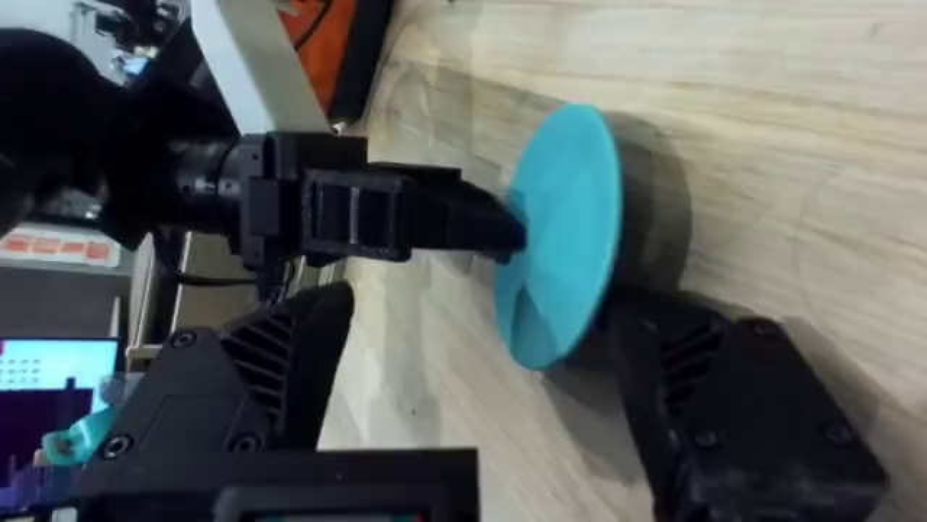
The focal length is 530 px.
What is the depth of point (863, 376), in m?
0.146
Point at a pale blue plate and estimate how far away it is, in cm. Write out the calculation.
Position in the image: (565, 190)
Endpoints: (539, 368), (581, 105)
Size in the image = sqrt((581 - 539)**2 + (368 - 105)**2) = 266 px
Actual size ~ 10.7 cm
Distance = focal length * actual size / size in the image = 530 * 10.7 / 266 = 21.3 cm
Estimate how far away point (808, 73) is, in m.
0.169
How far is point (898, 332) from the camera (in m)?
0.141
